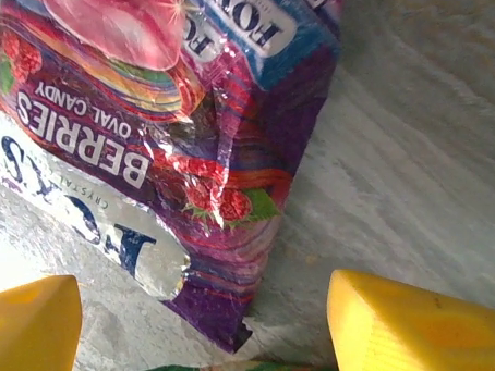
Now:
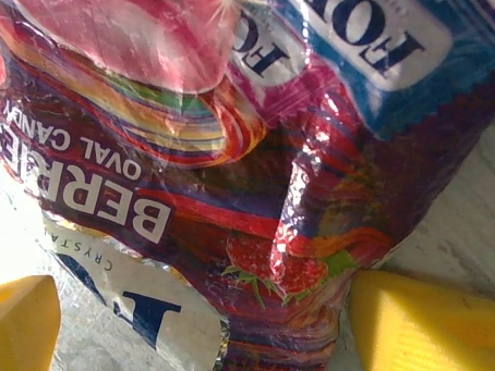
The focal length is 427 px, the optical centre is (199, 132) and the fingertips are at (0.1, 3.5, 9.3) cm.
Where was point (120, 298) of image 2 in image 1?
[112, 229]
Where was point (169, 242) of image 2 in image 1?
[147, 187]
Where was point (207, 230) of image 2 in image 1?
[173, 176]
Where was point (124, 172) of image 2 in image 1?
[119, 132]
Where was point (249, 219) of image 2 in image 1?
[198, 163]
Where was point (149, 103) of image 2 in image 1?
[137, 79]
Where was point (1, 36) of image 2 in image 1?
[39, 37]
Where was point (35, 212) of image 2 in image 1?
[55, 164]
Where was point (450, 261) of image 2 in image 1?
[340, 171]
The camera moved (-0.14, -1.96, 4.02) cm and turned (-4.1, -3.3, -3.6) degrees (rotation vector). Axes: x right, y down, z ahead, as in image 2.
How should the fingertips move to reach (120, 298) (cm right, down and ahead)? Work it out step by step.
Same point in image 1: (112, 229)
Lens distortion: small
Without the rotation = (112, 229) rotated by (4.1, 3.3, 3.6) degrees = (133, 192)
Disparity in y = 192 − 298 = -106 px
Pixels from centre = 192 − 132 = 60 px
Depth = (focal length × move down − pixels from centre × move ahead) / disparity = (427 × (-1.96) − 60 × 4.02) / (-106) = (-836.92 − 241.2) / (-106) = -1078.12 / (-106) = 10.2 cm
Right of the camera = (x − centre x) × depth / focal length = (120 − 199) × 10.2 / 427 = -1.9 cm
Down from the camera = (y − centre y) × depth / focal length = (298 − 132) × 10.2 / 427 = 4.0 cm
From the fingertips = (right, down, depth) − fingertips = (-1.9, 4.0, 10.2) − (0.1, 3.5, 9.3) = (-2.0, 0.5, 0.9) cm
Between the fingers? maybe
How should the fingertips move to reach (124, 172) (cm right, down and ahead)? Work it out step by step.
Same point in image 1: (119, 132)
Lens distortion: small
Without the rotation = (119, 132) rotated by (4.1, 3.3, 3.6) degrees = (145, 97)
Disparity in y = 97 − 172 = -75 px
Pixels from centre = 97 − 132 = -35 px
Depth = (focal length × move down − pixels from centre × move ahead) / disparity = (427 × (-1.96) − (-35) × 4.02) / (-75) = (-836.92 − (-140.7)) / (-75) = -696.22 / (-75) = 9.3 cm
Right of the camera = (x − centre x) × depth / focal length = (124 − 199) × 9.3 / 427 = -1.6 cm
Down from the camera = (y − centre y) × depth / focal length = (172 − 132) × 9.3 / 427 = 0.9 cm
From the fingertips = (right, down, depth) − fingertips = (-1.6, 0.9, 9.3) − (0.1, 3.5, 9.3) = (-1.7, -2.6, 0.0) cm
Between the fingers? no
